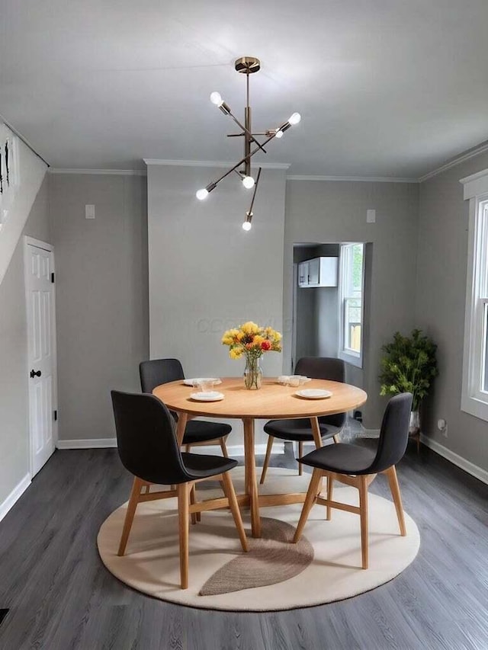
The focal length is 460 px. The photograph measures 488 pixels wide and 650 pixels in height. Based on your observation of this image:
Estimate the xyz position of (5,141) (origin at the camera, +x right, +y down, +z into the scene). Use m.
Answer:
(-1.59, -1.22, 3.10)

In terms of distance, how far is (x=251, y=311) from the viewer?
4.14m

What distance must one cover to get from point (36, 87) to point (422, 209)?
3.47 m

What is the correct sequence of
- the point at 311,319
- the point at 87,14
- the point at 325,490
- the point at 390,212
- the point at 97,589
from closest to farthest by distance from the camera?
the point at 87,14, the point at 97,589, the point at 325,490, the point at 390,212, the point at 311,319

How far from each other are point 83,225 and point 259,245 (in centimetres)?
160

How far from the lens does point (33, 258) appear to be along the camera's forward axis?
369 centimetres

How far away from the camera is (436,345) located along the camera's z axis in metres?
4.25

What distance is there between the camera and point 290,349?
4469mm

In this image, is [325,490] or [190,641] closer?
[190,641]

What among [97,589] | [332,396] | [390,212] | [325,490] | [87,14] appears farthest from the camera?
[390,212]

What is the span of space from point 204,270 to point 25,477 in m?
2.14

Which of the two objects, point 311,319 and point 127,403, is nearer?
point 127,403

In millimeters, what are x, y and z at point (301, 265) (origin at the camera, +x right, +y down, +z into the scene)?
(867, -896, 7000)

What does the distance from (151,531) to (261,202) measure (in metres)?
2.77

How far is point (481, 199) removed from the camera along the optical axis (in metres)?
3.59

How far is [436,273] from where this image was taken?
4254mm

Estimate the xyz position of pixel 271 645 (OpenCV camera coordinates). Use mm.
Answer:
(109, 1294, 1877)

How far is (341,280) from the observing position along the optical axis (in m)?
5.93

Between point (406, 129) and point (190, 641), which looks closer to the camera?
point (190, 641)

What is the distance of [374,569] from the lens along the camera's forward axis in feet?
7.79

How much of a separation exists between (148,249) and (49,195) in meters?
1.01

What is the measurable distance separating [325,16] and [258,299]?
2.48 meters

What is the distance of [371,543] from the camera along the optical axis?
2.64m
